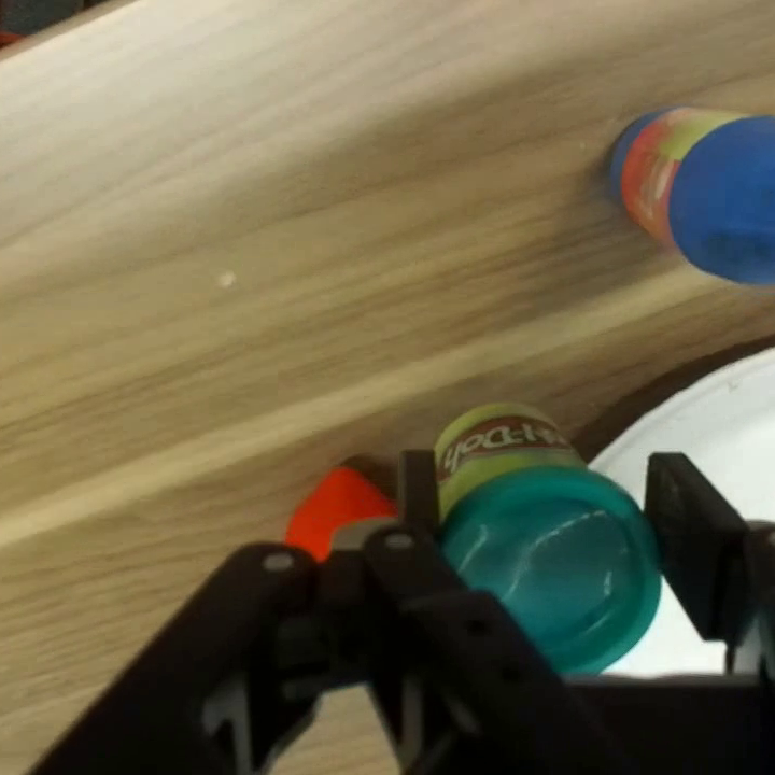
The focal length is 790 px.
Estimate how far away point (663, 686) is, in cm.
9.6
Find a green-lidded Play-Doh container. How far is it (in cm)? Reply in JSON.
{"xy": [549, 541], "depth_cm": 15.9}
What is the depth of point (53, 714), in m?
0.289
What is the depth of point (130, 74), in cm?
20.4
